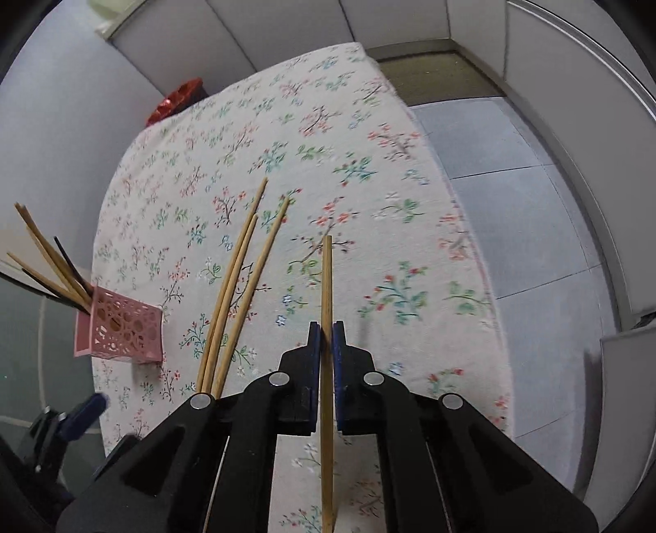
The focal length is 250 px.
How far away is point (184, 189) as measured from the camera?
1.068 ft

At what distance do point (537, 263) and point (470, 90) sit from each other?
2.043 ft

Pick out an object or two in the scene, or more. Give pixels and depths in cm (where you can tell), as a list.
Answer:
- pink holder [125,328]: 20.5 cm
- gripped chopstick [327,369]
- floral tablecloth [369,172]: 22.5 cm
- single bamboo chopstick [327,279]

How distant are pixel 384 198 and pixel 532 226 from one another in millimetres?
473

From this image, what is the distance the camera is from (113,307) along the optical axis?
196 millimetres

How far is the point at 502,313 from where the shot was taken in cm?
41.2

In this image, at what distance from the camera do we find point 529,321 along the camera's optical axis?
0.384 m

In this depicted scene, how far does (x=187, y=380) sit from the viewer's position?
221 mm

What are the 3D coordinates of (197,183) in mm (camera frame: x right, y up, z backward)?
(-188, 121, -316)

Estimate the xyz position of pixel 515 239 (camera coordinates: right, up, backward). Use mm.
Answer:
(410, 63, -440)

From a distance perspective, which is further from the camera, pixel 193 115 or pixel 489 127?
pixel 489 127

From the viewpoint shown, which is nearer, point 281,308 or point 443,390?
point 443,390

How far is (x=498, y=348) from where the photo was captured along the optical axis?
14.1 cm

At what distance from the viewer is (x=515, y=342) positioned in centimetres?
38.5

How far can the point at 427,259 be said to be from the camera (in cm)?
18.0

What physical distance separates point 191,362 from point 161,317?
84 mm

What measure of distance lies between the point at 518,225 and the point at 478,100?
18.54 inches
